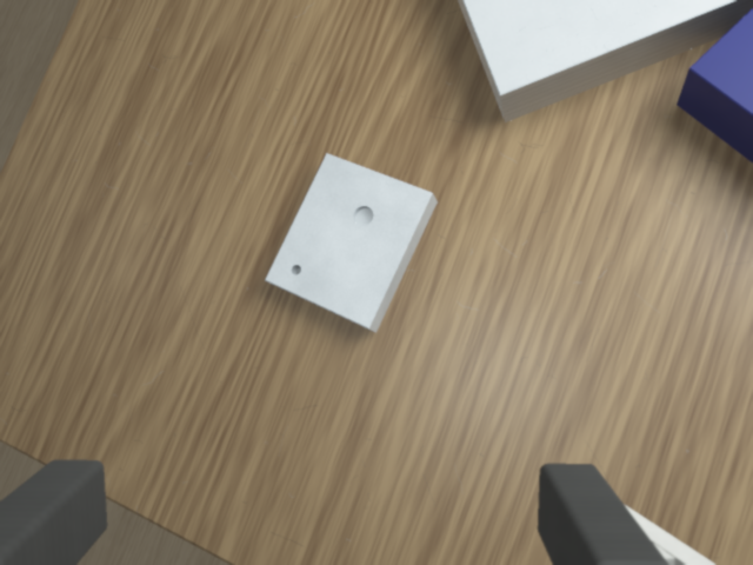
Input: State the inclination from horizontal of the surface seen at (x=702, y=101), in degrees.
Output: 90
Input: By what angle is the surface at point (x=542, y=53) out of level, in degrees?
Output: 0
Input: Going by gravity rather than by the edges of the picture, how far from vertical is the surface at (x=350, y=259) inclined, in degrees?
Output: 90
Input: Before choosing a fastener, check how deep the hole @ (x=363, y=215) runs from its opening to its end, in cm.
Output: 0.4
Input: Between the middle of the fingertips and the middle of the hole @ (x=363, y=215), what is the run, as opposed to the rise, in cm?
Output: 12.5
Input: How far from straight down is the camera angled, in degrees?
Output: 20
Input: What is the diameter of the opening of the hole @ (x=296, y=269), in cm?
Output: 0.5
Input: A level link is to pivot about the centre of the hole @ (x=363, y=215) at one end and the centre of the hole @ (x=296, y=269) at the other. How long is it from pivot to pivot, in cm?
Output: 4.3
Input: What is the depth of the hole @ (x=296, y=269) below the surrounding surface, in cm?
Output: 0.6
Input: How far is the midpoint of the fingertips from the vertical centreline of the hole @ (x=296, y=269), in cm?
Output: 12.5
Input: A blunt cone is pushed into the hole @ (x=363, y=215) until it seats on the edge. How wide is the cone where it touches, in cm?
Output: 1.0
